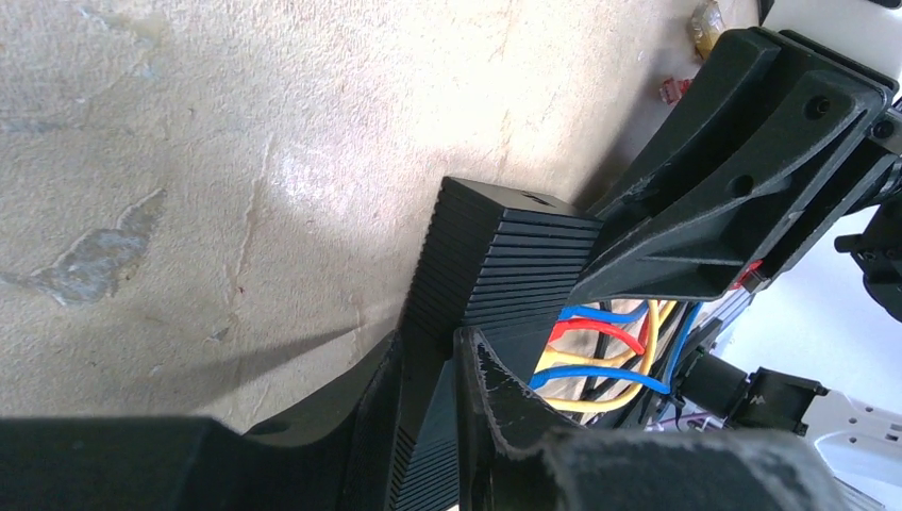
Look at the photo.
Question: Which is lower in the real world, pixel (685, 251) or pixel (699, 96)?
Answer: pixel (699, 96)

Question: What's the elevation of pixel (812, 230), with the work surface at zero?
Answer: roughly 3.4 inches

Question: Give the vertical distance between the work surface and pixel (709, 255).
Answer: roughly 2.3 inches

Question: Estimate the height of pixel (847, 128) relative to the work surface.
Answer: roughly 3.3 inches

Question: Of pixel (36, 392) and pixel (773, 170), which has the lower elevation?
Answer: pixel (36, 392)

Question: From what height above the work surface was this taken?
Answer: roughly 4.2 inches

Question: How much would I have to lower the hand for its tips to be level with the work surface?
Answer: roughly 0.8 inches

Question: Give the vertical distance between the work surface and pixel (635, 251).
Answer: roughly 1.6 inches

